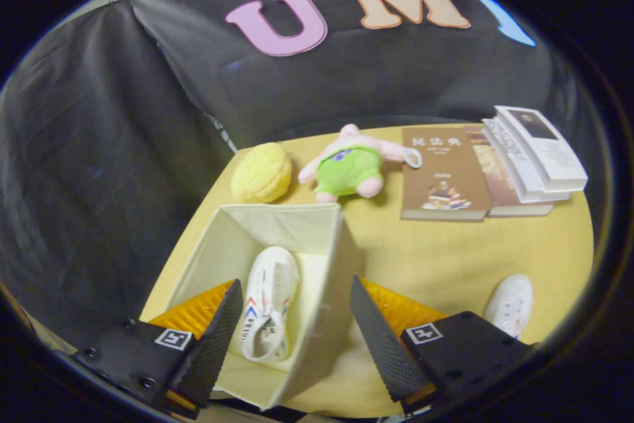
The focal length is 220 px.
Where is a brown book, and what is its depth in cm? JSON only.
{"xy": [446, 194], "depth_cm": 31.8}
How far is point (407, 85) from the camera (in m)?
0.527
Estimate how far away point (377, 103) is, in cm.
62.2
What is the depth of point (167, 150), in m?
0.683
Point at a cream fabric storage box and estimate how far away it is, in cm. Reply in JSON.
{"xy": [249, 227], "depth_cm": 34.3}
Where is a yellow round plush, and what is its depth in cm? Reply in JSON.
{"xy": [261, 180], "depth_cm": 48.8}
